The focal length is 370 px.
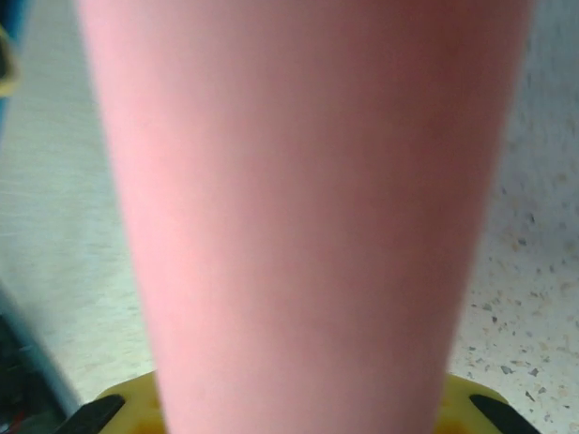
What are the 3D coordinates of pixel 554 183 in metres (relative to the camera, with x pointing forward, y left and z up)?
(0.150, -0.109, 0.014)

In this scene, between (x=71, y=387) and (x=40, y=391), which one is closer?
(x=71, y=387)

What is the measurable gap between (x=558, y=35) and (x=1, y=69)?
0.226 m

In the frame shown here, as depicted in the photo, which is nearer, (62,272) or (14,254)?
(62,272)

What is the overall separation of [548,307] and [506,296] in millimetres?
15

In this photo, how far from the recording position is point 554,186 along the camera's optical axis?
15.0 cm

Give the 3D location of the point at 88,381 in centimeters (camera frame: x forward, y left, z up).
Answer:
(33.2, 18.5, -15.1)

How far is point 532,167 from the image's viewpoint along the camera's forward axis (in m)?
0.154

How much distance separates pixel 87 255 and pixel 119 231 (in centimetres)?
5.7

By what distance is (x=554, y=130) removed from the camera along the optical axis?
15.1 cm

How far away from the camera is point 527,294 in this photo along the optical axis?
15.2cm

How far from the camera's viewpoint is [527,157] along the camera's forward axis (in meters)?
0.156

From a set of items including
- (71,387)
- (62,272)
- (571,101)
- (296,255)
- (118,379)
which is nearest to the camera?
(296,255)

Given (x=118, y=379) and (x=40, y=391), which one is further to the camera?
(x=40, y=391)

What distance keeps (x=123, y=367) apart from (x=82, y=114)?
251 mm

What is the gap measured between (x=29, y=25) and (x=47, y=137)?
16.8 centimetres

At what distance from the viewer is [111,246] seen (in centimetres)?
32.5

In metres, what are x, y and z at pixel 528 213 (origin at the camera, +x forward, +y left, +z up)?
(0.154, -0.101, 0.002)

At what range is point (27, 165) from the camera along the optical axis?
1.434 feet

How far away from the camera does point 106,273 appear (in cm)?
32.7

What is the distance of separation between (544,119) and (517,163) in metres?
0.020

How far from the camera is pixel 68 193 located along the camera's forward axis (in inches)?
14.77

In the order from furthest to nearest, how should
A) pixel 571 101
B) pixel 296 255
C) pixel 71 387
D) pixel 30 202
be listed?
1. pixel 30 202
2. pixel 71 387
3. pixel 571 101
4. pixel 296 255
